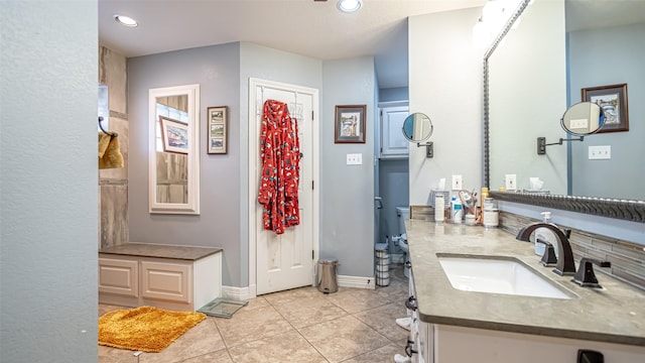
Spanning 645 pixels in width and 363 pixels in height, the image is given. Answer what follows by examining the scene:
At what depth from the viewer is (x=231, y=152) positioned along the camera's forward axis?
2.72m

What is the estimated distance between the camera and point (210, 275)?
2584 millimetres

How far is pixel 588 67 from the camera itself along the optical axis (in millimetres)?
1005

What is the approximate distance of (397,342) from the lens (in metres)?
1.91

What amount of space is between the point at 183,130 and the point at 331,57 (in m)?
1.74

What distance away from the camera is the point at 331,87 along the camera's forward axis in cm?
303

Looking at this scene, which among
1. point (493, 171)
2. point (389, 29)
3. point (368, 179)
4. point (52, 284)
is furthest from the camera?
point (368, 179)

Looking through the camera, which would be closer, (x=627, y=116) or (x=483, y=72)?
(x=627, y=116)

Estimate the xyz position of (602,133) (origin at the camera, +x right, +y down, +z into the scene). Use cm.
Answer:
(92, -16, 90)

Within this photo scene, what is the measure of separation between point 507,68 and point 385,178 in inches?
91.0

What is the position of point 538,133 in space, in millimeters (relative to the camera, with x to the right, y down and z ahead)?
(1134, -251, 1441)

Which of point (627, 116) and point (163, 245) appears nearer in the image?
point (627, 116)

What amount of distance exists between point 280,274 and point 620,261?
8.26 feet

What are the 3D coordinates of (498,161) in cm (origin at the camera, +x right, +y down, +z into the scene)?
(120, -13, 188)

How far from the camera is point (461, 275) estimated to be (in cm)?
110

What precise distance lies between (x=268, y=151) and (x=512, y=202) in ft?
6.62

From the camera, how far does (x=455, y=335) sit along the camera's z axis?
617mm

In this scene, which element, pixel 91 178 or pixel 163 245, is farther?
pixel 163 245

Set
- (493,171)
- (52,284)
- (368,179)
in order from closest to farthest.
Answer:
(52,284)
(493,171)
(368,179)

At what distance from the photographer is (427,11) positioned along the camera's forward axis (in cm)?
217

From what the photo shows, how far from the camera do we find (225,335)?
2.02 metres

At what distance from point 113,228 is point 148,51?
6.13ft

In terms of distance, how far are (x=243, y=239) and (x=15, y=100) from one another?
2.19 metres
